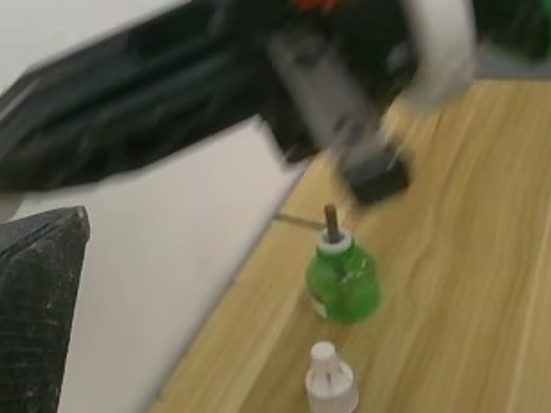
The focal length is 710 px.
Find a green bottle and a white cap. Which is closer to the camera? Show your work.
Green bottle: at (341, 271), depth ≈ 43.9 cm
White cap: at (334, 397), depth ≈ 37.8 cm
Compare the depths: 37.8 < 43.9
Closer to the camera: white cap
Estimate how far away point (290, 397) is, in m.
0.41
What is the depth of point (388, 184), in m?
0.17
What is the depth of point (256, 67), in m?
0.17
